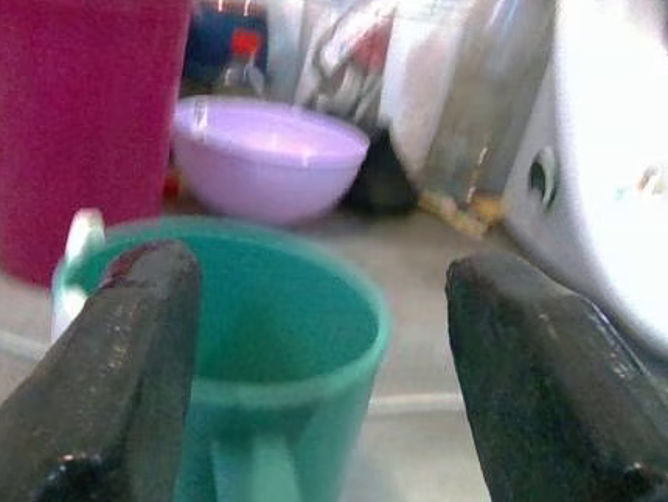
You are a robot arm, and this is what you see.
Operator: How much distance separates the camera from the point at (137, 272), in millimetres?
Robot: Approx. 83 mm
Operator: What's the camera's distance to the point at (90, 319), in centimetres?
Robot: Approx. 7.0 cm
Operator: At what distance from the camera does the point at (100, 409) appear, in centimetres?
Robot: Approx. 5.9 cm
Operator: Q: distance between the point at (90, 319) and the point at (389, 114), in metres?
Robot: Approx. 0.463 m
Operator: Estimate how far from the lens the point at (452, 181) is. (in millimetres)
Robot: Approx. 552 mm
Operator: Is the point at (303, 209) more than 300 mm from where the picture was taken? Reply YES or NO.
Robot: YES
